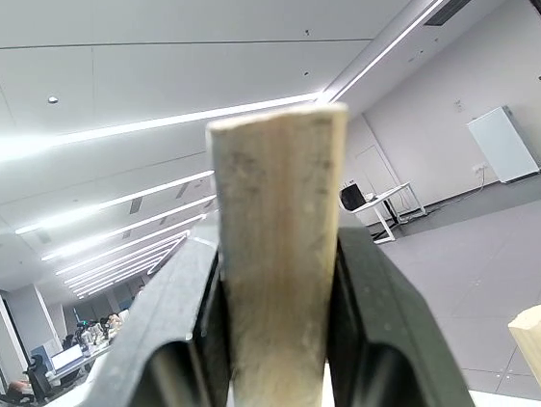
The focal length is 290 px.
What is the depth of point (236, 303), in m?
0.065
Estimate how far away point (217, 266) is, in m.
0.064
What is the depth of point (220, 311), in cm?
6.4
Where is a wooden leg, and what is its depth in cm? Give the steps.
Location: (276, 160)
Endpoints: (221, 256), (334, 256)
Size in pixels = 334 − 221 = 113 px
Actual size ≈ 2.4 cm
Depth = focal length × actual size ÷ size in pixels = 290 × 2.4 ÷ 113 = 6.2 cm
